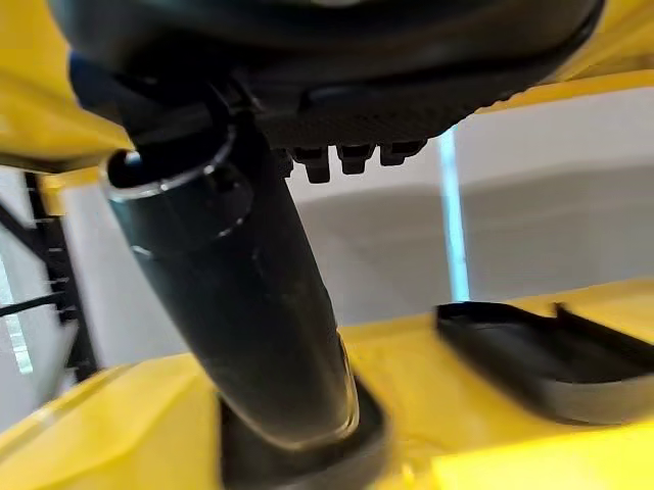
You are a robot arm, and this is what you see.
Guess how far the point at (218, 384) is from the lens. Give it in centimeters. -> 7.7 cm.
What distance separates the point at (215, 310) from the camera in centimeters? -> 6.2 cm.
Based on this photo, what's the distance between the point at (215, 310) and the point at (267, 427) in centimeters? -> 3.9 cm.
